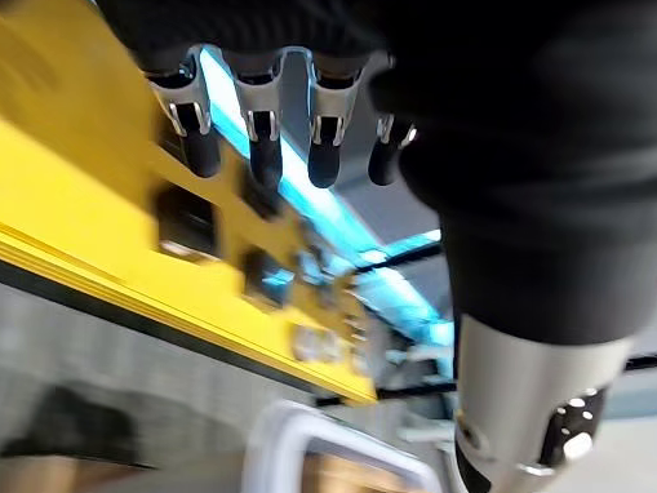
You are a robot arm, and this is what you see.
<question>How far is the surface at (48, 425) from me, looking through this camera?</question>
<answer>The depth is 52 cm.</answer>
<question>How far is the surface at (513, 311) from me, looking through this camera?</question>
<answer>The depth is 7 cm.</answer>
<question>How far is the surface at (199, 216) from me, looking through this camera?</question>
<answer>The depth is 62 cm.</answer>
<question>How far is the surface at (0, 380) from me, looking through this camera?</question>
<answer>The depth is 49 cm.</answer>
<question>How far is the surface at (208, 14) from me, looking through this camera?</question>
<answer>The depth is 7 cm.</answer>
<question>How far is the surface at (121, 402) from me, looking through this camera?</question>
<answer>The depth is 62 cm.</answer>
